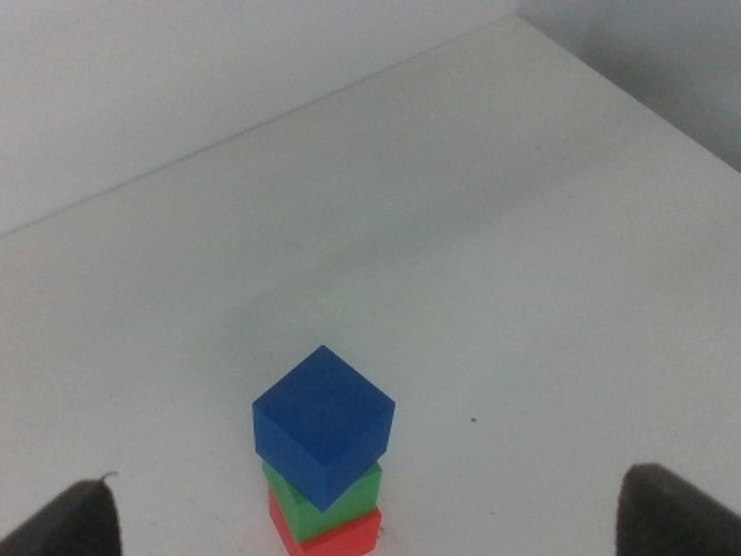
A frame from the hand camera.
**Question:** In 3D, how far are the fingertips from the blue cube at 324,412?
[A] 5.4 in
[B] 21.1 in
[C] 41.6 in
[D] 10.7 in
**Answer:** D

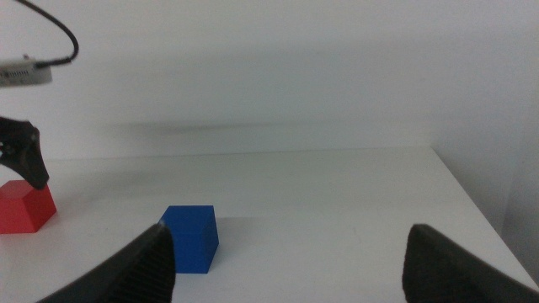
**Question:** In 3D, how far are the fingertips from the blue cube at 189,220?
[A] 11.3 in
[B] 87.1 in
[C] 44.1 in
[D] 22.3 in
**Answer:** A

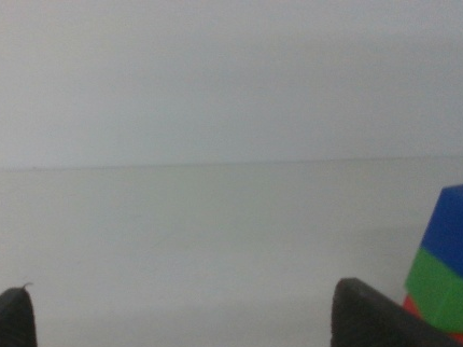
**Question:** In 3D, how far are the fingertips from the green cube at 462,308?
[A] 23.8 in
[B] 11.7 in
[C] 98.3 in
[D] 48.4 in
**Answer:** B

